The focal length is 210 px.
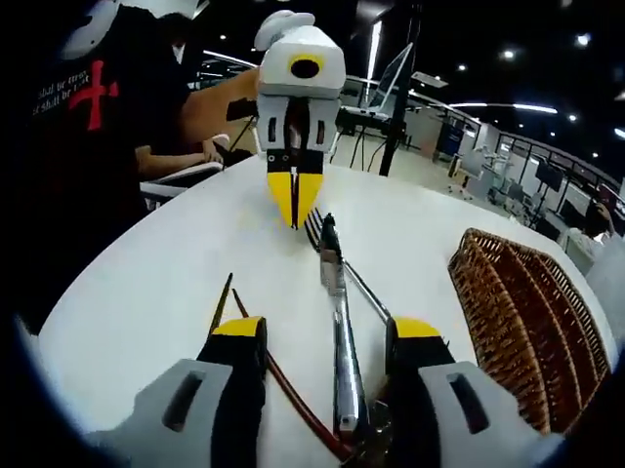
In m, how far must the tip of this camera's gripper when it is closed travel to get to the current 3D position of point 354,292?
0.046

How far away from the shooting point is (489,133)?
3862mm

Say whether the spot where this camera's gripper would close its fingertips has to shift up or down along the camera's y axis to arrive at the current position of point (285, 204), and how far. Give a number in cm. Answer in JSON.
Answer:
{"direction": "up", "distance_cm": 7.4}

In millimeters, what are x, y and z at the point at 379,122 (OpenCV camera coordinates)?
(158, -296, 517)

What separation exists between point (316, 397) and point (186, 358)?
8.5 cm

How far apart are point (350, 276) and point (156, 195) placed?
0.472 m

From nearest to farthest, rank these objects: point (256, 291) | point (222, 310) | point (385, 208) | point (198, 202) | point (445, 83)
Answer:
point (222, 310) < point (256, 291) < point (198, 202) < point (385, 208) < point (445, 83)

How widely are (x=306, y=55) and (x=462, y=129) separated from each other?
629.5 centimetres

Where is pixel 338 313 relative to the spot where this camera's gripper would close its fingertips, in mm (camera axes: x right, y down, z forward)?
(0, 11, 20)

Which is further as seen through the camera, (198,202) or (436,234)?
(436,234)

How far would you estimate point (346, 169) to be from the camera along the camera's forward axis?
484 millimetres

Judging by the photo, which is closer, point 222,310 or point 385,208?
point 222,310

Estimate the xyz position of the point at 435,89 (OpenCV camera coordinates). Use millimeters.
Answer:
(3023, -3746, 4077)

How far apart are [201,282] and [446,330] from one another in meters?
0.213

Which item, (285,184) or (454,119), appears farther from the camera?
(454,119)

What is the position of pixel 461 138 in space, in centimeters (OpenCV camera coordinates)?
(383.5, -245.5, 443.8)

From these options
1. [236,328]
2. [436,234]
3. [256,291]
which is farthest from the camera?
[436,234]

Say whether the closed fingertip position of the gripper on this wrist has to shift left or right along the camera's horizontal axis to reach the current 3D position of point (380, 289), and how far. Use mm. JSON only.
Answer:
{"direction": "right", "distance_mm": 41}

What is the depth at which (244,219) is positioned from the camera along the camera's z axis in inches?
9.18

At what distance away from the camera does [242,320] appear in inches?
3.83

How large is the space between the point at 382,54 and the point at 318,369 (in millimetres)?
5216

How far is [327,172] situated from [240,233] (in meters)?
0.278

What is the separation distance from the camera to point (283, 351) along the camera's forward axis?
11.5 centimetres

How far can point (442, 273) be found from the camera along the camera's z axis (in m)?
0.206

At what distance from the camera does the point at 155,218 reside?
0.195 meters

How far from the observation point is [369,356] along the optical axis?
121mm

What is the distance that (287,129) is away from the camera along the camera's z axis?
0.586 ft
